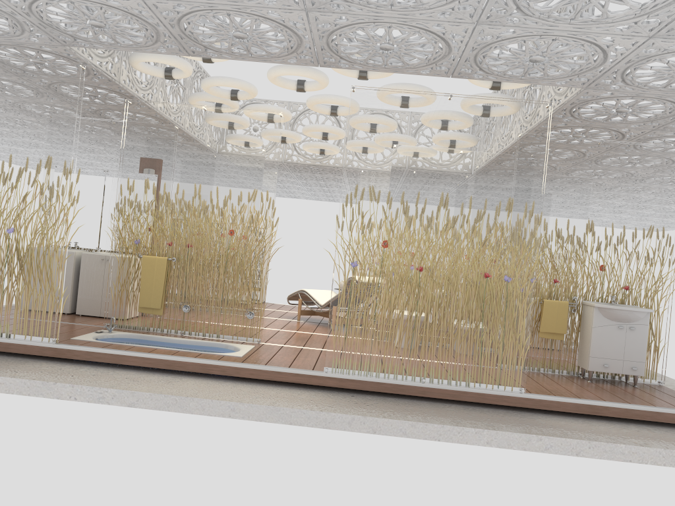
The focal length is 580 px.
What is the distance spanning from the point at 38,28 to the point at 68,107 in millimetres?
695

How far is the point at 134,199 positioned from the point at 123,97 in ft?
5.19

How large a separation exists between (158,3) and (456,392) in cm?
401

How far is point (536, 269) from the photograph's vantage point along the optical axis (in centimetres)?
518

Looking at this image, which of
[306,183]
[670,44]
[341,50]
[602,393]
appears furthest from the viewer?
[306,183]

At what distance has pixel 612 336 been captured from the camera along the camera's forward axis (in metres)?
6.07

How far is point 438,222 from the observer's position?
5228mm

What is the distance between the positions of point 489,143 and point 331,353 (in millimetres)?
2349

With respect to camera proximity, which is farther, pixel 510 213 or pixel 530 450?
pixel 510 213

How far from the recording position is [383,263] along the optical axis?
17.2 feet

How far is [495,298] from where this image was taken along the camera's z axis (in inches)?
205

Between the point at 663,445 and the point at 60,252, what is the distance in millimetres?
5376

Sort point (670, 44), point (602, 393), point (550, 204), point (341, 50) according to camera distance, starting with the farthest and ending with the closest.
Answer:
point (550, 204) → point (602, 393) → point (341, 50) → point (670, 44)

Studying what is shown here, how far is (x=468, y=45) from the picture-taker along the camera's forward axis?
4.56 meters

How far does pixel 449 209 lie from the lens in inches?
206

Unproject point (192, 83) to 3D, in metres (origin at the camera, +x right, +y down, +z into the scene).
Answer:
(-2.33, -2.72, 9.38)

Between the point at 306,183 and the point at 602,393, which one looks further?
the point at 306,183

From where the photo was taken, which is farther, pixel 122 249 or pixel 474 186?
pixel 122 249

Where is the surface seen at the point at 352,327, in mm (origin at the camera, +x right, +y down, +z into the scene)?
(133, 672, 5252)

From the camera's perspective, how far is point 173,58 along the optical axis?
255 inches

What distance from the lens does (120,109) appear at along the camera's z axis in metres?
8.10

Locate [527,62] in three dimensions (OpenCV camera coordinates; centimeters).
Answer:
(157, -157, 482)

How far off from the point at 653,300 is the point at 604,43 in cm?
328
